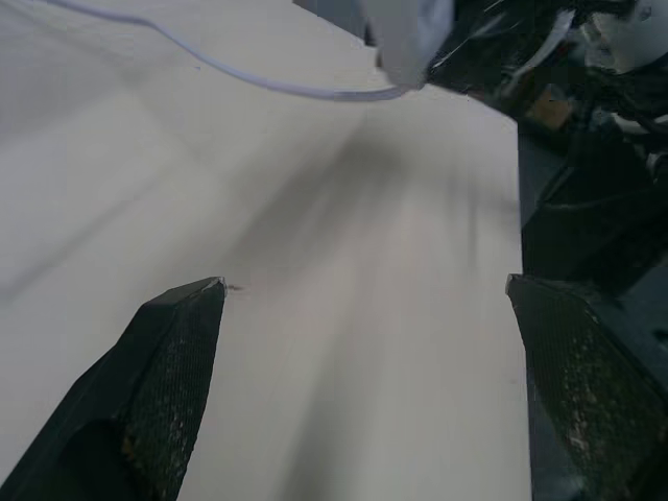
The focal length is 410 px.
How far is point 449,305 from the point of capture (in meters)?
0.247

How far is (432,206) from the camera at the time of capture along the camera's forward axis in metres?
0.322

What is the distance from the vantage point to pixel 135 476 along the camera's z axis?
6.0 centimetres

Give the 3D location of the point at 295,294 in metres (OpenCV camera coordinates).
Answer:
(-0.019, 0.022, 0.210)

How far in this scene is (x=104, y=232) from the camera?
19.4cm

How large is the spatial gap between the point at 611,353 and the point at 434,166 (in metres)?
0.321

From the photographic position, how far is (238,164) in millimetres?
268

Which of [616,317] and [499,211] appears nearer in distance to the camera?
[616,317]

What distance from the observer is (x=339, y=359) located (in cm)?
19.2

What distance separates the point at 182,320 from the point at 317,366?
119 mm

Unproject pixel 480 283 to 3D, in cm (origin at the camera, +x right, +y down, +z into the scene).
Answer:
(9.8, 2.1, 27.5)

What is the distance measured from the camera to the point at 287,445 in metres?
0.156

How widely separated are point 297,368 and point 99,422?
0.424ft

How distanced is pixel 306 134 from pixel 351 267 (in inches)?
5.43

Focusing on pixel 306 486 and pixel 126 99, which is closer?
pixel 306 486

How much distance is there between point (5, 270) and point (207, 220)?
0.091 metres

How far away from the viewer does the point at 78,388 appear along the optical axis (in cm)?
6.1

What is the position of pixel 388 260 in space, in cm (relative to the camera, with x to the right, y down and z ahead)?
(3.4, 0.5, 25.7)

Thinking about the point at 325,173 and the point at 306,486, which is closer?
the point at 306,486

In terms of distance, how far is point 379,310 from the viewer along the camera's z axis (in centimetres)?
22.4

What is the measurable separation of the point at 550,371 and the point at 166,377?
73 mm

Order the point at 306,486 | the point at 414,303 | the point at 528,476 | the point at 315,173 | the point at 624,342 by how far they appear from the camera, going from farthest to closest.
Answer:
the point at 315,173 > the point at 414,303 > the point at 528,476 > the point at 306,486 > the point at 624,342

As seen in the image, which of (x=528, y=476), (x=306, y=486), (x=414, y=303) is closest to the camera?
(x=306, y=486)
